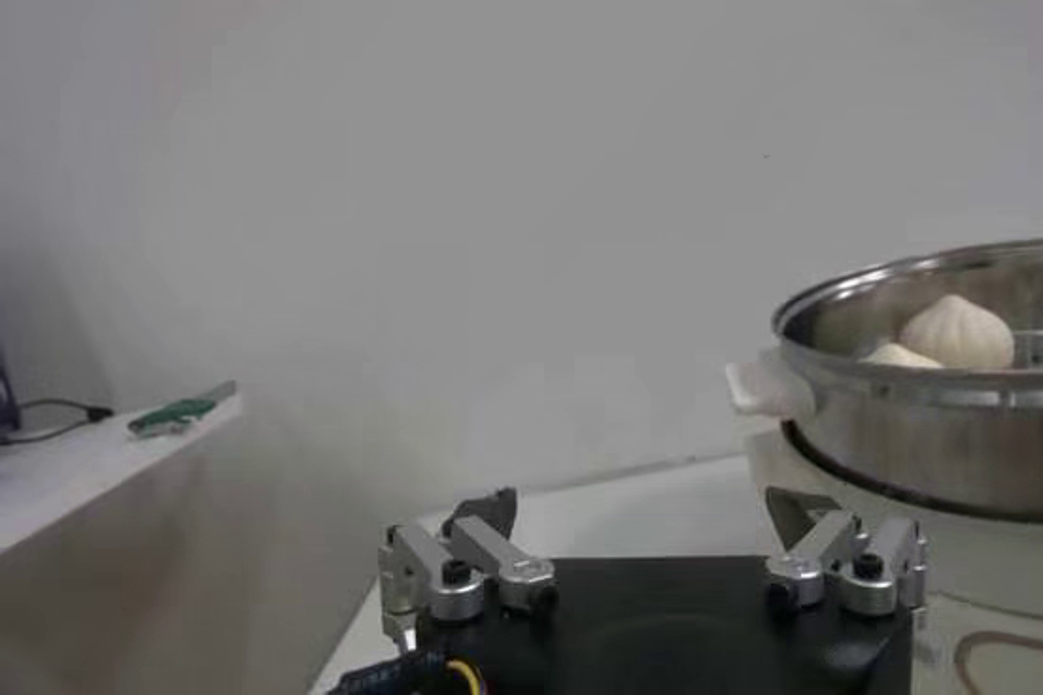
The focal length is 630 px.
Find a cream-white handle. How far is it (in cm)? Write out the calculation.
Pixel: (769, 393)
Opposite edges: (732, 394), (800, 379)
Size in pixels = √((800 - 732)² + (394 - 379)²) = 70 px
True size ≈ 4.1 cm
Distance = focal length × true size / size in pixels = 630 × 4.1 / 70 = 36.9 cm
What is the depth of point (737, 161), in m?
0.66
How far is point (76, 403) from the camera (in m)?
0.69
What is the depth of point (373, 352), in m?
0.72
